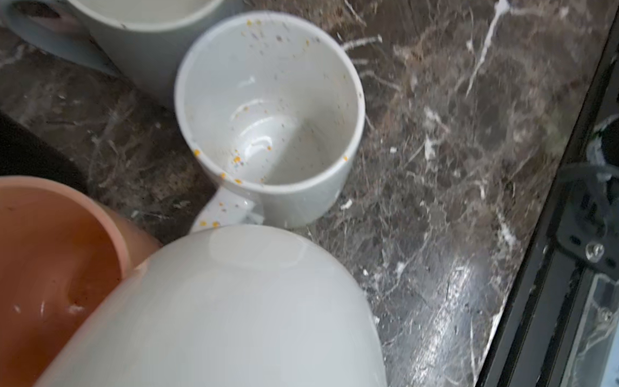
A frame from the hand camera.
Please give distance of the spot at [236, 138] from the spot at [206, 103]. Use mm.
57

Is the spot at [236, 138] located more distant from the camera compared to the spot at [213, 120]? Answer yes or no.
yes

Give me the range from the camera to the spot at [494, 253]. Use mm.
262

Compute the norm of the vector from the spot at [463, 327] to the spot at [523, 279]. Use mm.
63

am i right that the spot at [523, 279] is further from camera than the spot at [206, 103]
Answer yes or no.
yes

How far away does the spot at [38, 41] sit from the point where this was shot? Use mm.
234

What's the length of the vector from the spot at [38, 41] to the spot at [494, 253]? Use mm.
308

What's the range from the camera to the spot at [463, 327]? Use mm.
244

